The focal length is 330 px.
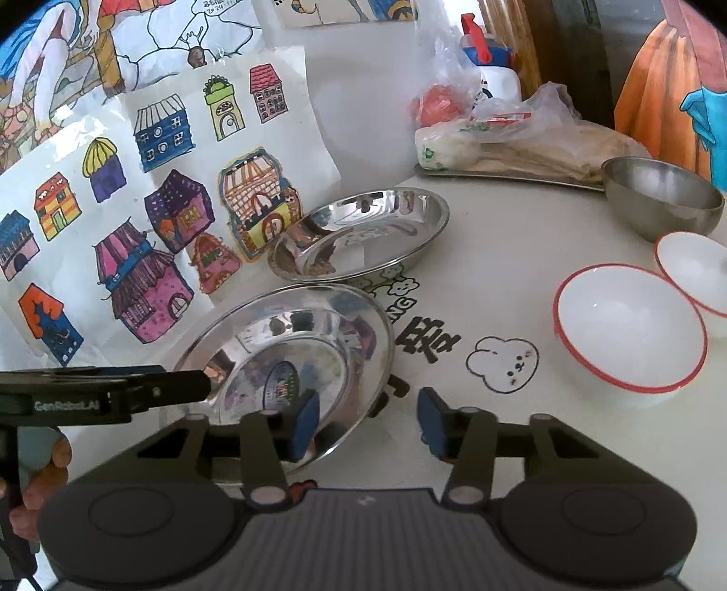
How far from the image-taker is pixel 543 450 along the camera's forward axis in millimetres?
67

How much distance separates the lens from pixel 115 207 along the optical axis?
0.22 metres

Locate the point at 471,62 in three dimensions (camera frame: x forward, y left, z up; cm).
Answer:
(35.9, -14.8, 35.7)

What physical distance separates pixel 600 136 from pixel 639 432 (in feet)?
1.08

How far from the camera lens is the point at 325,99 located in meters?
0.33

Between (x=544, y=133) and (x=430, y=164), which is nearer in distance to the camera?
(x=544, y=133)

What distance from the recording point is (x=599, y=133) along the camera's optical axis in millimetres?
275

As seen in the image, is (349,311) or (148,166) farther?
(148,166)

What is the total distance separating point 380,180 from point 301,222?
0.15 metres

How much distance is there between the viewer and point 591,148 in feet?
0.90

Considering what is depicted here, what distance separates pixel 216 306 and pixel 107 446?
0.574ft

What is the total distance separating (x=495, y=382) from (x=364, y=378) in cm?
7.1

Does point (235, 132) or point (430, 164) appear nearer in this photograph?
point (235, 132)

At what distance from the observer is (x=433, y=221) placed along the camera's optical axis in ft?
0.89

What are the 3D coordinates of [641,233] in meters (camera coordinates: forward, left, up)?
(0.210, -0.234, 0.070)

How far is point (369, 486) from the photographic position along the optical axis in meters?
0.15

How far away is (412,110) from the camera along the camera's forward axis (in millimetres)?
417

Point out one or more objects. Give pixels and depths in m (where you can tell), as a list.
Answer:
- small steel bowl [663,195]
- steel tray [508,175]: 0.344 m
